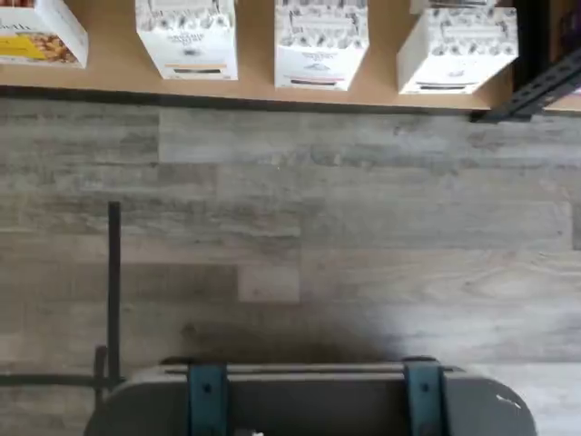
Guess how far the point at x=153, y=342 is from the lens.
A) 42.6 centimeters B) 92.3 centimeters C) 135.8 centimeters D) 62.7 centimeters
B

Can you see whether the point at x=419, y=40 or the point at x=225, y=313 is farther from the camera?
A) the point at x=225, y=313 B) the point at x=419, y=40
A

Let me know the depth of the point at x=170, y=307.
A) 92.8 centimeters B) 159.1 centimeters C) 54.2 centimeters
A

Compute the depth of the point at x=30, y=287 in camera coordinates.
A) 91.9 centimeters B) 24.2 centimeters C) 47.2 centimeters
A

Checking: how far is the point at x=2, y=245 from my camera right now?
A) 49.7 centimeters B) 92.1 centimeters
B

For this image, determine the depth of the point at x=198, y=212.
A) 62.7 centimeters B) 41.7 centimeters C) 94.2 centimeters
C

